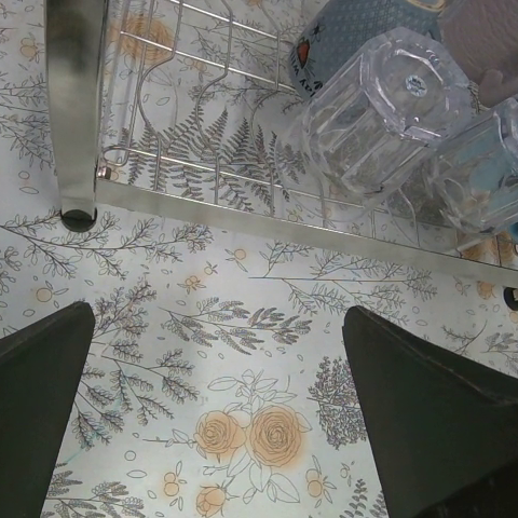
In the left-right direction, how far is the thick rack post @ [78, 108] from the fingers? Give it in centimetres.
left 5.3
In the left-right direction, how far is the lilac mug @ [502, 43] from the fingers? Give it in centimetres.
right 21.8
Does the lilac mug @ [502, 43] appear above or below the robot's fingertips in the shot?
above
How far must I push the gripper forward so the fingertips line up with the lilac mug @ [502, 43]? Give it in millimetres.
251
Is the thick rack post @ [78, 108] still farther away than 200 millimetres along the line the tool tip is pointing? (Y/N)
N
